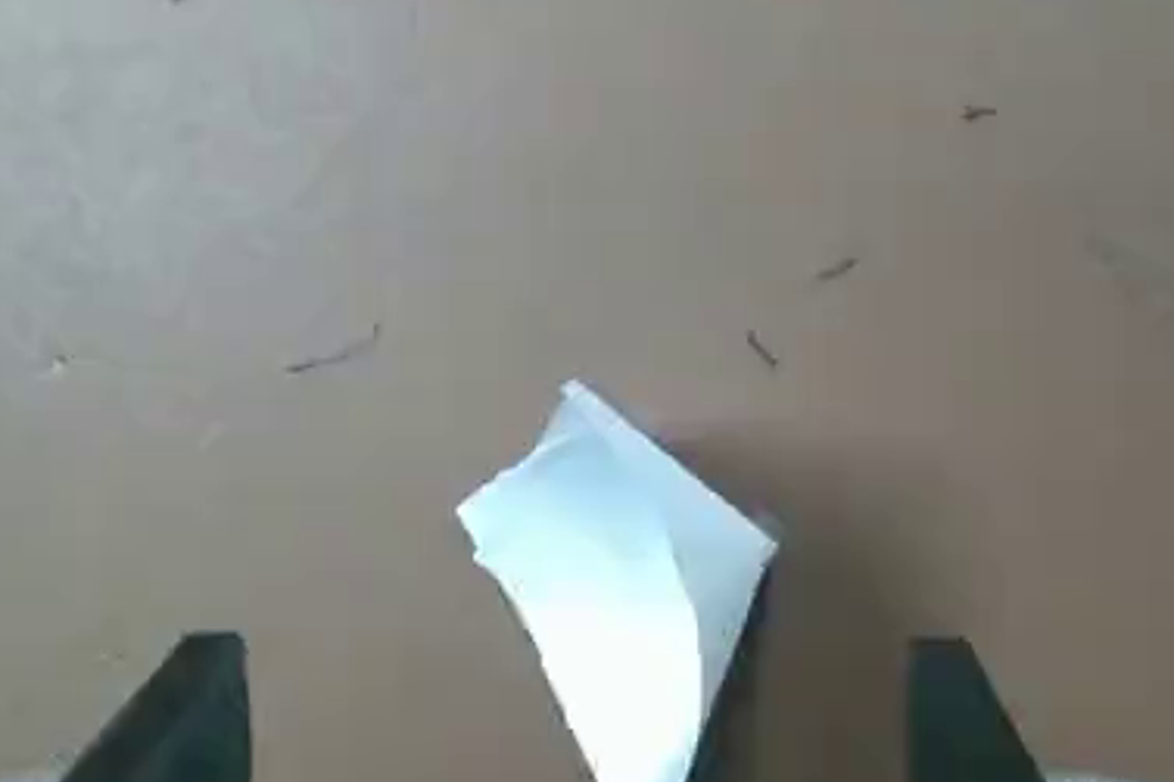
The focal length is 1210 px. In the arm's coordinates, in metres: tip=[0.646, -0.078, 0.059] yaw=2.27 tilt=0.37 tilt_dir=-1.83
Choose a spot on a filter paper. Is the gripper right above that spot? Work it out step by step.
Filter paper: at (630, 621)
Where the gripper would land: (635, 630)
Error right in the image ≈ -0.002 m
Error up in the image ≈ 0.001 m
Image right, in the arm's axes = (cos(yaw), sin(yaw)) = (cos(2.27), sin(2.27)) = (-0.644, 0.765)
Image up, in the arm's axes = (-sin(yaw), cos(yaw)) = (-0.765, -0.644)
Move = error right × image right + error up × image up = -0.002 × (-0.644, 0.765) + 0.001 × (-0.765, -0.644) = (0.001, -0.002) m
Target = tip + move = (0.646, -0.078) + (0.001, -0.002) = (0.647, -0.080) m
Length of the move = √(0.001² + (-0.002)²) = 0.002 m
Lined up (within 0.02 m)? 0.002 < 0.02, so yes
